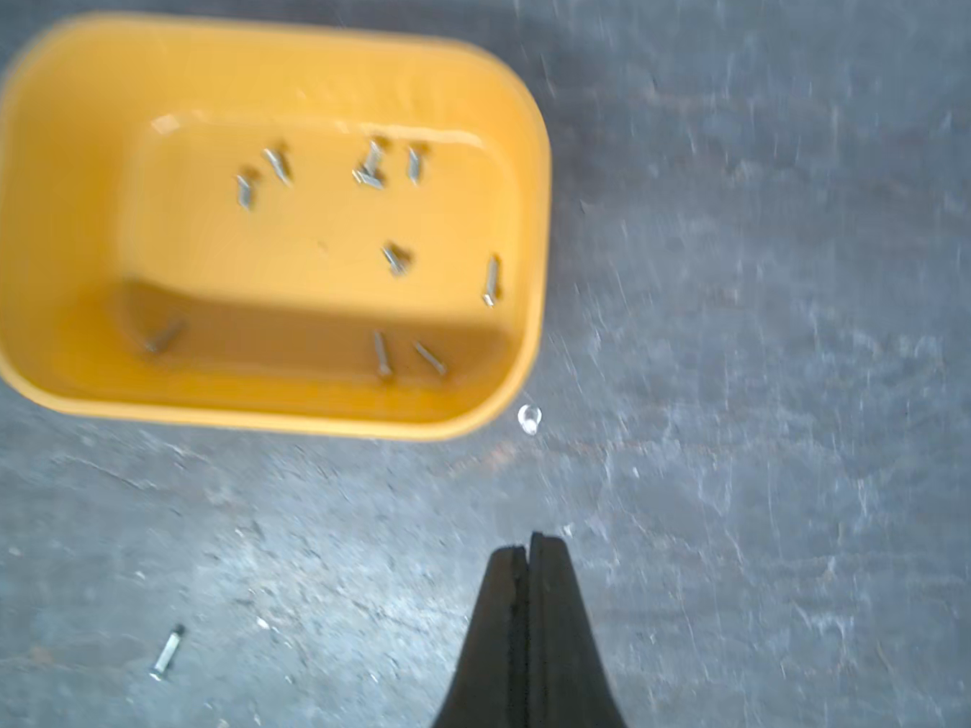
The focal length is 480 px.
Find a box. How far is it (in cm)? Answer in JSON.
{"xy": [53, 206], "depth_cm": 23.2}
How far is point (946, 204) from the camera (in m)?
0.29
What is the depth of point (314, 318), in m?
0.27
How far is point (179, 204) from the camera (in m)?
0.27
